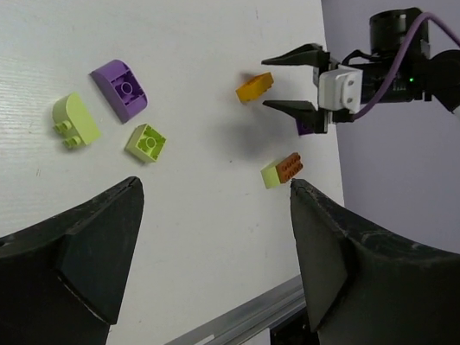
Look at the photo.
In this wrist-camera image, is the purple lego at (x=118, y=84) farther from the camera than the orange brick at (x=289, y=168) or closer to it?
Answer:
Closer
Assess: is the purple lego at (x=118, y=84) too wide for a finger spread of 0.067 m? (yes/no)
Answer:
No
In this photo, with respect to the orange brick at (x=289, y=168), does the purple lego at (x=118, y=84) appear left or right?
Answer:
Left
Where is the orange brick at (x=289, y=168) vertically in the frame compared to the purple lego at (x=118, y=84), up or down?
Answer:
Down
